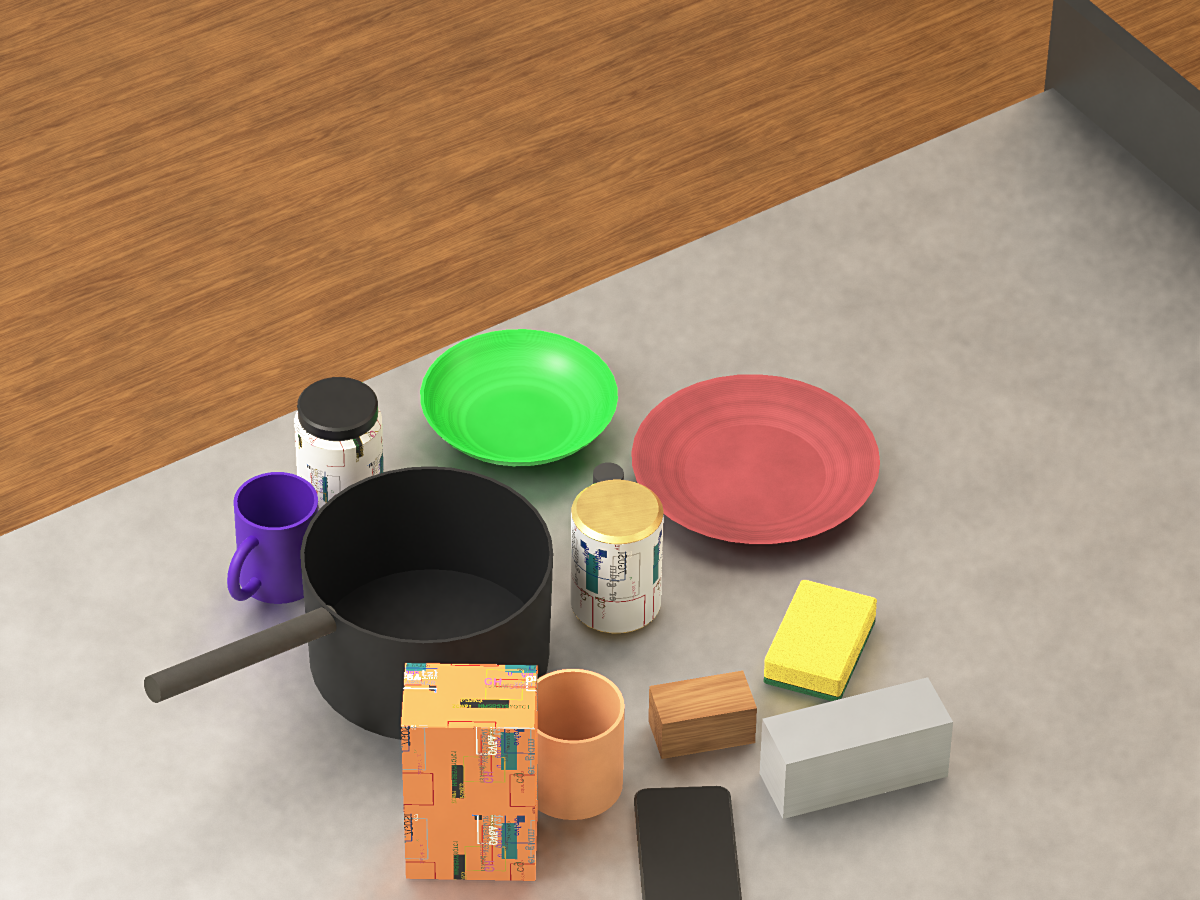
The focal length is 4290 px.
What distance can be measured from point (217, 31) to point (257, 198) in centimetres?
33.4

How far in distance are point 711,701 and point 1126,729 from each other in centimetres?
33.5

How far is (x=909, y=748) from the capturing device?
10.956ft

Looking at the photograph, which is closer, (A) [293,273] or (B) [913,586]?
(B) [913,586]

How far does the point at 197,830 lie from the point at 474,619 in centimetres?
31.0

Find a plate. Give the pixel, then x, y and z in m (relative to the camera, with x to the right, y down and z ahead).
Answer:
(756, 458), at (0.133, 0.007, 3.639)

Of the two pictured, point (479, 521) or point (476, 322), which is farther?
point (476, 322)

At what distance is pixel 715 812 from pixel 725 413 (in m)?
0.459

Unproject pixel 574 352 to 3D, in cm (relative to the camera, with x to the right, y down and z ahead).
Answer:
(-2.2, -8.4, 369.9)

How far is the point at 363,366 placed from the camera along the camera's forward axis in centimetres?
493.1

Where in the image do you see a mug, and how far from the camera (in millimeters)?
(270, 537), 3460 millimeters

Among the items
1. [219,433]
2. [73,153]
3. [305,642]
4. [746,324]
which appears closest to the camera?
[305,642]

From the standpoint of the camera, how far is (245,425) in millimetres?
4855

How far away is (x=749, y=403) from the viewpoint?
3678 millimetres

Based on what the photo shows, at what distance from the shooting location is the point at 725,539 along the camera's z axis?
354.1cm

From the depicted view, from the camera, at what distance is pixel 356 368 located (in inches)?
194.01

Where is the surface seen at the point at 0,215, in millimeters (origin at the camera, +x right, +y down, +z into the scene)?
(-716, -280, 5121)

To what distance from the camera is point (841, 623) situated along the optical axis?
136.29 inches

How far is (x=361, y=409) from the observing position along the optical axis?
350.6 cm
